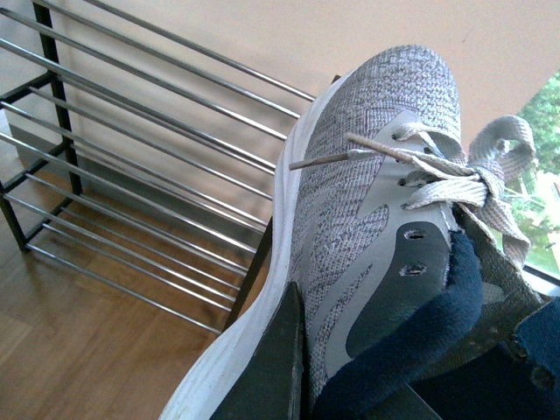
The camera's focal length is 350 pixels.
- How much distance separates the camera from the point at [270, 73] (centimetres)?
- 48.6 centimetres
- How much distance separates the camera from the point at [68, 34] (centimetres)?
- 53.1 centimetres
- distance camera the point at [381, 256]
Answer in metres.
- 0.080 metres
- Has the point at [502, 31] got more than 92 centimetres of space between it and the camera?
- No
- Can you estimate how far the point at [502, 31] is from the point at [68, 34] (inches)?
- 23.5 inches
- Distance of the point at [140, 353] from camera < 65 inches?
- Yes
